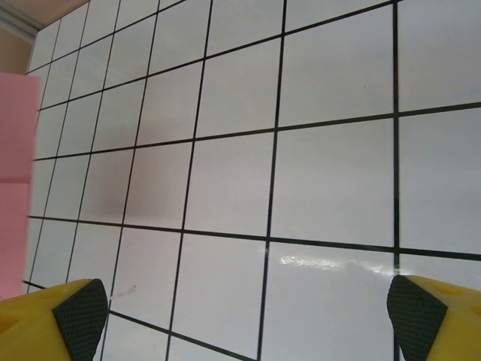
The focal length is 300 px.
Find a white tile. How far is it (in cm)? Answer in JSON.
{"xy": [224, 285], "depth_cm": 27.1}
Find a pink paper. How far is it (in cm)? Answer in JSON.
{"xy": [19, 174], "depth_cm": 21.6}
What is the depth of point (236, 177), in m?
0.289
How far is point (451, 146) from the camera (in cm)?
20.0
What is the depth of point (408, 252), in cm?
20.1
